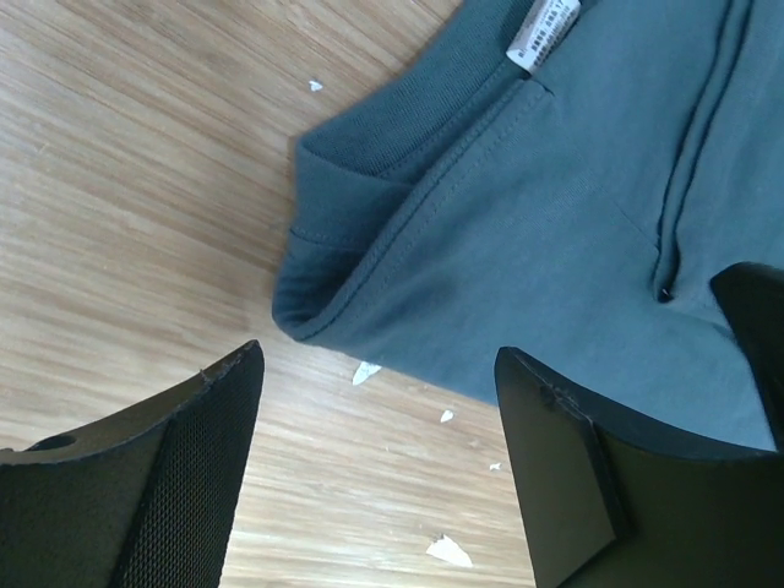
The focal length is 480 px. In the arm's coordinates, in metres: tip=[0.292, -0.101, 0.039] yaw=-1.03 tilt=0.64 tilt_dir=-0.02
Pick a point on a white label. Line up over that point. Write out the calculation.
White label: at (551, 18)
Spot straight below the gripper: (370, 341)
Error right in the picture ≈ 0.062 m
Error up in the picture ≈ 0.099 m
Picture right, in the arm's axes = (cos(yaw), sin(yaw)) = (cos(-1.03), sin(-1.03)) = (0.515, -0.857)
Picture up, in the arm's axes = (-sin(yaw), cos(yaw)) = (0.857, 0.515)
Move = error right · picture right + error up · picture up = 0.062 · (0.515, -0.857) + 0.099 · (0.857, 0.515) = (0.117, -0.002) m
New position = tip + move = (0.292, -0.101) + (0.117, -0.002) = (0.409, -0.103) m
Length of the move = √(0.117² + (-0.002)²) = 0.117 m
Lined up before the move (within 0.02 m)? 0.117 ≥ 0.02, so no
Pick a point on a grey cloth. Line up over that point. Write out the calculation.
Grey cloth: at (491, 207)
Spot straight below the gripper: (370, 341)
Error right in the picture ≈ 0.046 m
Error up in the picture ≈ 0.041 m
Picture right, in the arm's axes = (cos(yaw), sin(yaw)) = (cos(-1.03), sin(-1.03)) = (0.515, -0.857)
Picture up, in the arm's axes = (-sin(yaw), cos(yaw)) = (0.857, 0.515)
Move = error right · picture right + error up · picture up = 0.046 · (0.515, -0.857) + 0.041 · (0.857, 0.515) = (0.059, -0.018) m
New position = tip + move = (0.292, -0.101) + (0.059, -0.018) = (0.351, -0.119) m
Length of the move = √(0.059² + (-0.018)²) = 0.062 m
Lined up before the move (within 0.02 m)? 0.062 ≥ 0.02, so no
